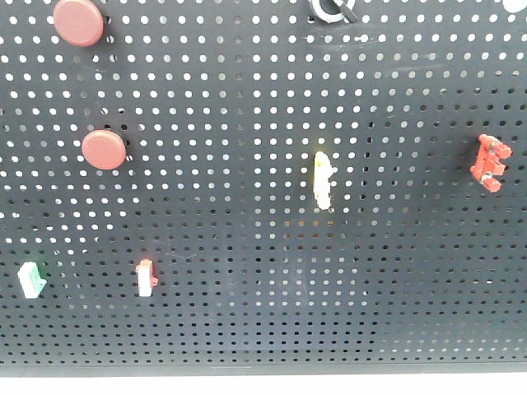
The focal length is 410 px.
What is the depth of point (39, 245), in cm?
44.4
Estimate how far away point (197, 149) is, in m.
0.40
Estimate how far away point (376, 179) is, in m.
0.42
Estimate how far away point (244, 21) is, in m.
0.35
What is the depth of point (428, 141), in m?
0.41
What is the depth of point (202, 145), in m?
0.40
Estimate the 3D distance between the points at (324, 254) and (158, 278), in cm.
19.3
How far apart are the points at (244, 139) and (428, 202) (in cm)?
20.8
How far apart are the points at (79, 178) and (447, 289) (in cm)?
43.0
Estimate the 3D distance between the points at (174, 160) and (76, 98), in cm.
10.5
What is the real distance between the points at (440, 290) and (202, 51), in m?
0.38
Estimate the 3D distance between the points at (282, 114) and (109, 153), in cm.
16.5
